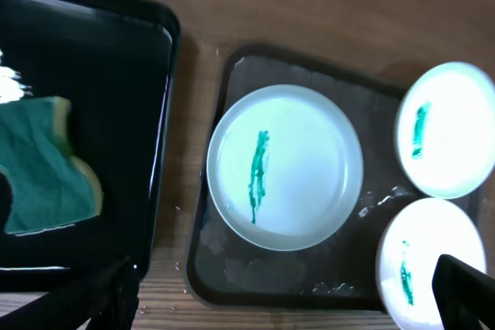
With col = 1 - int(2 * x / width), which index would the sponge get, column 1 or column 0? Column 1.
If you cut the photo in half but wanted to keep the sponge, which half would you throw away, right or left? Right.
